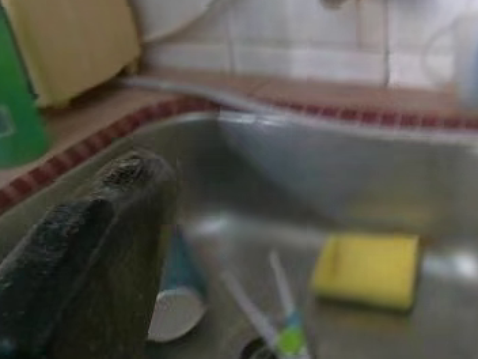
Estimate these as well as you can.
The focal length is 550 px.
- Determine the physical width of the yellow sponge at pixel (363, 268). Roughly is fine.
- 9 cm
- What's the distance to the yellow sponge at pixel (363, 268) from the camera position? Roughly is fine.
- 51 cm
